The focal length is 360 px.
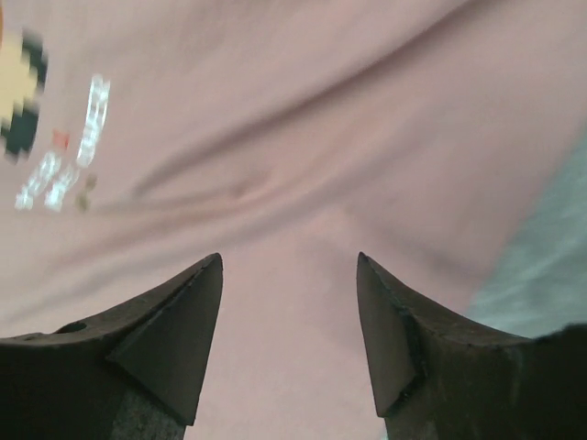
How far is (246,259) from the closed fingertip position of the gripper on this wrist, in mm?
93

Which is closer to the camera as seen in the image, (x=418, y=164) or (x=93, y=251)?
(x=418, y=164)

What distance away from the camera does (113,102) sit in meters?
0.224

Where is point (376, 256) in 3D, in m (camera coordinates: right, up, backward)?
(0.046, -0.023, -0.219)

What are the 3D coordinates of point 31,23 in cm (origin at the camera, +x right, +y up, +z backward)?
(-16.5, 12.0, -22.0)

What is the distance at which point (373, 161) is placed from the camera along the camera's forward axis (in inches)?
8.03

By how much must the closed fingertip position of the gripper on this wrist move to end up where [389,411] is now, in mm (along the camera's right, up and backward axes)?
(28, -31, 58)

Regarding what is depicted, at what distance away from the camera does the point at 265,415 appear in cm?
27.3

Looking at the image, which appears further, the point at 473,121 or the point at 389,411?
the point at 473,121

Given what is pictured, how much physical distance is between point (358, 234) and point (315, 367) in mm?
103

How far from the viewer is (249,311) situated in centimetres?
24.8

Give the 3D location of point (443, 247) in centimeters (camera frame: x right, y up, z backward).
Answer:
(8.3, -1.7, -21.0)

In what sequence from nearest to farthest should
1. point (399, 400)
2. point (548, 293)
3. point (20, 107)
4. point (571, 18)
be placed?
1. point (399, 400)
2. point (571, 18)
3. point (548, 293)
4. point (20, 107)

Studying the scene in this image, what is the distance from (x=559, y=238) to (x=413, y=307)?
0.157 metres

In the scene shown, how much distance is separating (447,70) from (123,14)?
185 mm

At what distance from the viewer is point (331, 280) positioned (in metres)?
0.230

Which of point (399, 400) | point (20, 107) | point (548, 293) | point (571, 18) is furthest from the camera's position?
point (20, 107)

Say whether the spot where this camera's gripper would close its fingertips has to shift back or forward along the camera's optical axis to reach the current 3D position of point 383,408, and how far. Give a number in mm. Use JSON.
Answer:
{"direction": "back", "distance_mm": 52}

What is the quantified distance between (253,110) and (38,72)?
0.475 ft

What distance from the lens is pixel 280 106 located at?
0.673 ft

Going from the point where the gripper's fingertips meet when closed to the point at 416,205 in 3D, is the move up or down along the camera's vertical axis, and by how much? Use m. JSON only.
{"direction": "up", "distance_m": 0.026}

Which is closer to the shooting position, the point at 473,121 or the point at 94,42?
the point at 473,121

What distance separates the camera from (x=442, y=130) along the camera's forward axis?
193 millimetres

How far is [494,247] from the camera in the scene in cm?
20.5

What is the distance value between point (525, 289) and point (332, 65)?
168 mm

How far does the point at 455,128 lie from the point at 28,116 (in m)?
0.269

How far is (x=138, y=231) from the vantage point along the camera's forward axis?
0.247m
